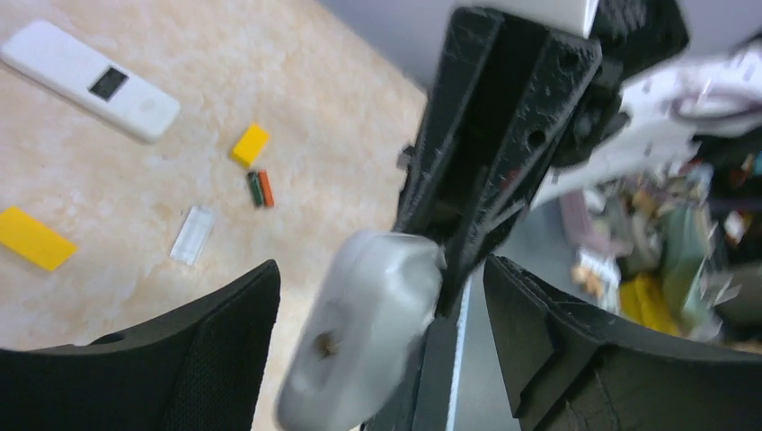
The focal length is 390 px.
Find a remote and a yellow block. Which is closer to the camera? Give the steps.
Remote: pixel (40, 51), depth ≈ 33.9 cm
Yellow block: pixel (30, 238), depth ≈ 29.2 cm
Depths: 29.2 < 33.9
Answer: yellow block
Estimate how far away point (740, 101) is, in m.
0.334
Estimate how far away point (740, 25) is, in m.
0.590
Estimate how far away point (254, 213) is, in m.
0.427
